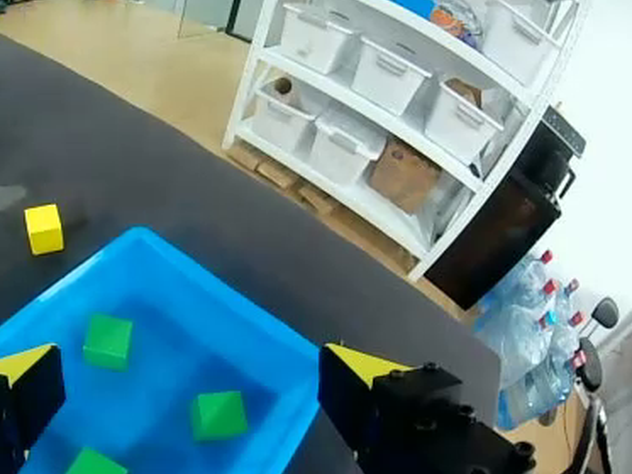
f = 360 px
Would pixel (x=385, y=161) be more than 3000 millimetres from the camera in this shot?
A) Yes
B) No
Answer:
B) No
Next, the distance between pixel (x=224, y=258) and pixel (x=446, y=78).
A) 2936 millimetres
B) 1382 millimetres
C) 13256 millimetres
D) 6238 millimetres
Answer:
B) 1382 millimetres
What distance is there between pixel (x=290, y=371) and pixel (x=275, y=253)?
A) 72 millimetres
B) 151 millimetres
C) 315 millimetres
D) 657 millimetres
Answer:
B) 151 millimetres
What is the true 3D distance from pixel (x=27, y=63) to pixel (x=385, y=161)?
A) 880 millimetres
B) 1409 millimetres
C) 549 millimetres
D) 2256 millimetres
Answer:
B) 1409 millimetres
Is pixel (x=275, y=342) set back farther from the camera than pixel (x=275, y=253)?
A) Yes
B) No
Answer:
B) No
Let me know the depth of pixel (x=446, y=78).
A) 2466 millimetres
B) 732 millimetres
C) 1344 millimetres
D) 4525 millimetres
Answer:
C) 1344 millimetres
